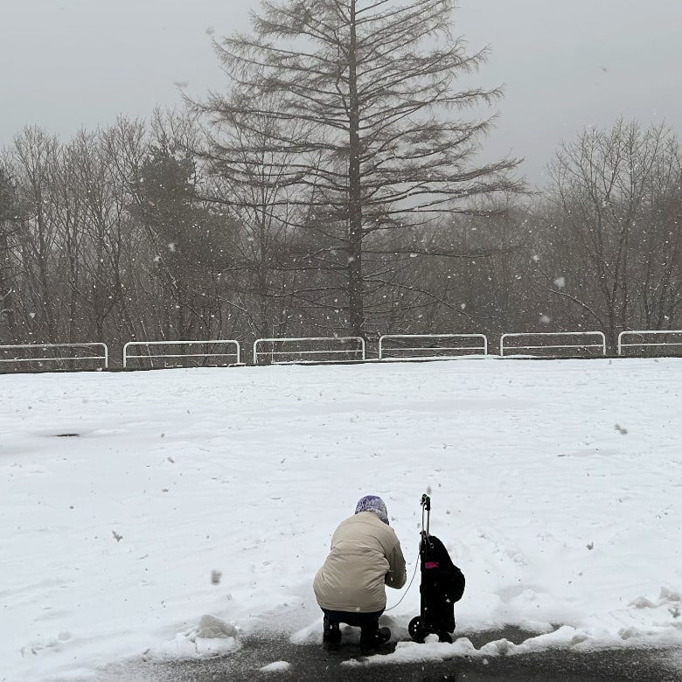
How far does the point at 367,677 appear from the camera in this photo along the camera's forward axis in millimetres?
4738

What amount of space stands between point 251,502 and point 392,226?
20250mm

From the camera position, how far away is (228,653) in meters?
5.15

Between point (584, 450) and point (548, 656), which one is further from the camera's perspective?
point (584, 450)

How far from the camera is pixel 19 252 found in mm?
41750

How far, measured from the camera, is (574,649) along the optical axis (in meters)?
5.14

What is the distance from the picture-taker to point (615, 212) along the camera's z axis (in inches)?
1571

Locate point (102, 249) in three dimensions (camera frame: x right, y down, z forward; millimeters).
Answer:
(-13387, -5134, 41031)

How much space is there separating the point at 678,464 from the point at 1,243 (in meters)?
37.6

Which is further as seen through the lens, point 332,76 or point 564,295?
point 564,295

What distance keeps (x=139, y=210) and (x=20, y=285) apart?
10.1m

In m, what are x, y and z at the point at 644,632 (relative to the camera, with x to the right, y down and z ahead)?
(2.21, 2.12, 5.32)

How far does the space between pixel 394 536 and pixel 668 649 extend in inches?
79.8

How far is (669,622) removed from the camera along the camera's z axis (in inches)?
214

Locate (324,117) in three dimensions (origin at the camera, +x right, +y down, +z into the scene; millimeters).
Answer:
(-624, -8623, 28188)

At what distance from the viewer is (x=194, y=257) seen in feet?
119

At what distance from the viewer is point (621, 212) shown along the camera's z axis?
3953 cm

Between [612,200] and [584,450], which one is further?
[612,200]

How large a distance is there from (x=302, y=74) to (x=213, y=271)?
8.53 meters

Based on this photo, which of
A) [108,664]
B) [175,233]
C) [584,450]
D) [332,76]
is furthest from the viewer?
[175,233]

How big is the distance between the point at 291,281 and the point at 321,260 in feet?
39.4

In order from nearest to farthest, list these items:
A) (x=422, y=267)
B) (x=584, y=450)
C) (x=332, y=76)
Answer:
(x=584, y=450) → (x=332, y=76) → (x=422, y=267)

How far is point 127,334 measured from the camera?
41531 mm
